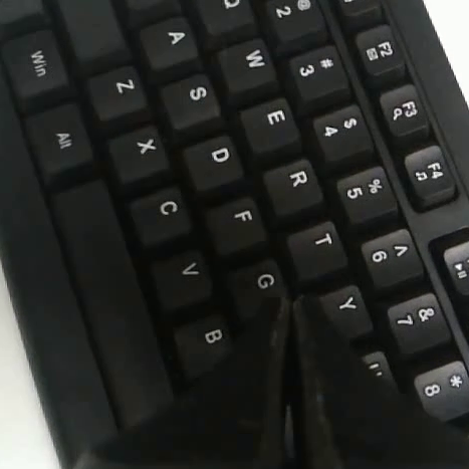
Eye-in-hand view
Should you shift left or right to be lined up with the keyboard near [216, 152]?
Left.
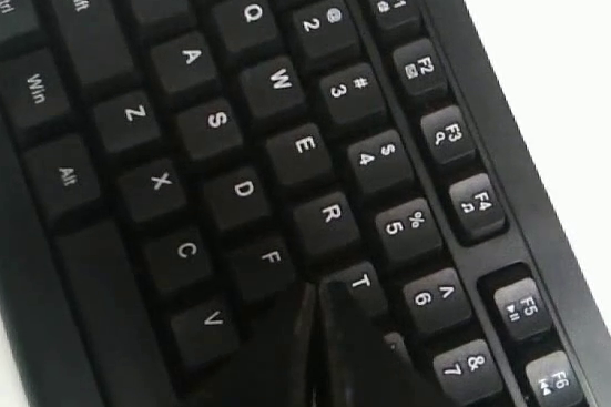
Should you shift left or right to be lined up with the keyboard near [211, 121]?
Left.
